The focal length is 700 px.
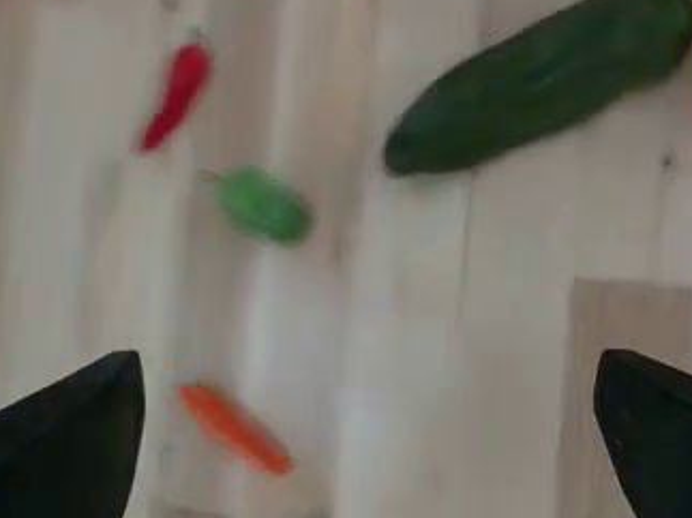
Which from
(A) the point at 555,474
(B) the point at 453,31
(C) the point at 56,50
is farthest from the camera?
(C) the point at 56,50

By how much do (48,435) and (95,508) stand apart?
0.017 meters

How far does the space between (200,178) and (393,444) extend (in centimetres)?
14.5

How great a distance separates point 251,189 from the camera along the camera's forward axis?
287 millimetres

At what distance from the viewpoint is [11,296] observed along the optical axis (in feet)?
1.065

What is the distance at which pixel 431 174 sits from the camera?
296 millimetres

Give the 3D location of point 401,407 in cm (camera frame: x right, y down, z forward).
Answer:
(2.3, 6.2, 28.9)

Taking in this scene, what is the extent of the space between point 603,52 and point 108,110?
21.8 centimetres

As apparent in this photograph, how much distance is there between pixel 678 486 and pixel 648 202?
21.4cm

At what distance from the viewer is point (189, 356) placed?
30.6cm

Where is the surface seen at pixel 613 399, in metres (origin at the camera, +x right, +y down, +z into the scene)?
(0.040, 0.021, 0.105)

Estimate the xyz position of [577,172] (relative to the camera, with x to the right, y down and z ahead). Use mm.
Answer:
(93, -35, 287)

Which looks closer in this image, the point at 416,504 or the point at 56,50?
the point at 416,504

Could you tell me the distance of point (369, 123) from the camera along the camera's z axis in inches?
11.95

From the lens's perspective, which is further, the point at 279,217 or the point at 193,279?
the point at 193,279

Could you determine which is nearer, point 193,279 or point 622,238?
point 622,238

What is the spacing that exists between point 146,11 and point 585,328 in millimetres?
245

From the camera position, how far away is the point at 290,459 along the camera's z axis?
294 millimetres

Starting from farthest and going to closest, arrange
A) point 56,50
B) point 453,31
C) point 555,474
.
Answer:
point 56,50, point 453,31, point 555,474

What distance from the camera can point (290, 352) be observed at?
0.981 ft

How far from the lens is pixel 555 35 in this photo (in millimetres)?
262

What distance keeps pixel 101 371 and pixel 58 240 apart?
25.0 centimetres

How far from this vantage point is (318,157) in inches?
12.05
